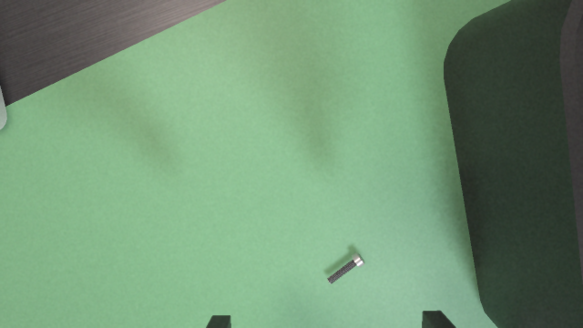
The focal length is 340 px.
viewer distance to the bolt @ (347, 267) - 18.0 cm
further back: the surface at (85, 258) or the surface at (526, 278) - The surface at (85, 258)
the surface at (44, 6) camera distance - 16.4 cm
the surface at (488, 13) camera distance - 14.3 cm
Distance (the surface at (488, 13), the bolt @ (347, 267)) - 13.6 cm
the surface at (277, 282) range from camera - 18.9 cm
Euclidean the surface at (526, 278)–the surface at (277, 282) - 11.7 cm
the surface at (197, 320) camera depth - 19.4 cm
